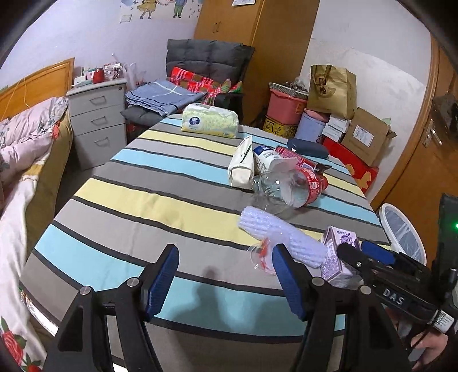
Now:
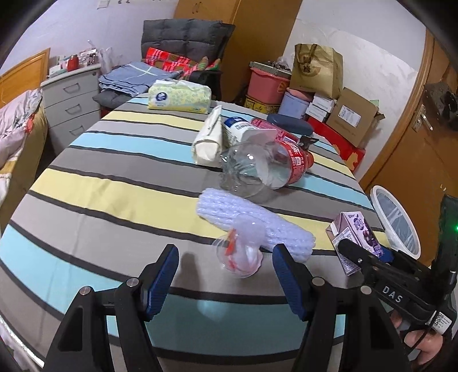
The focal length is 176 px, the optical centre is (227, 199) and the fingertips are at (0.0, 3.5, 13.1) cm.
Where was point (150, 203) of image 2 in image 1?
[196, 216]
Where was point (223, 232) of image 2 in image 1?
[257, 241]
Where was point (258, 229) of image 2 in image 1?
[284, 239]
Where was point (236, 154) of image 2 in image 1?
[266, 180]
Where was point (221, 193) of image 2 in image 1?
[258, 211]
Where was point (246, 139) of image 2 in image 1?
[272, 167]
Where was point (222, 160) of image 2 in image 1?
[254, 184]
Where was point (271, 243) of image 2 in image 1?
[293, 251]
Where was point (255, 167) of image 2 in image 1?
[280, 191]
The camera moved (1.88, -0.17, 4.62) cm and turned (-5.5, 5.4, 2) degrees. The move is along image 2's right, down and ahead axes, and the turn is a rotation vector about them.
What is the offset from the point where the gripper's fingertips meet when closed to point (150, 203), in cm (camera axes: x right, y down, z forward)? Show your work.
Same point in image 1: (196, 216)
Lens distortion: too large to triangulate
Estimated depth ~ 16.0 cm
Right of the camera ~ -7.4 cm
Down from the camera ~ 0.3 cm
Offset = (right, down, depth) - fingertips = (-7.4, 0.3, 16.0) - (0.0, 3.5, 13.1) = (-7.4, -3.2, 2.9) cm
Between the fingers? no
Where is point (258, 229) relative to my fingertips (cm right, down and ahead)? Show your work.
Same point in image 1: (284, 239)
Lens distortion: too large to triangulate
Estimated depth ~ 13.7 cm
Right of the camera = (x - centre x) * depth / focal length = (258 - 227) * 13.7 / 176 = 2.4 cm
Down from the camera = (y - centre y) * depth / focal length = (229 - 199) * 13.7 / 176 = 2.3 cm
Offset = (right, down, depth) - fingertips = (2.4, 2.3, 13.7) - (0.0, 3.5, 13.1) = (2.4, -1.2, 0.6) cm
Between the fingers? maybe
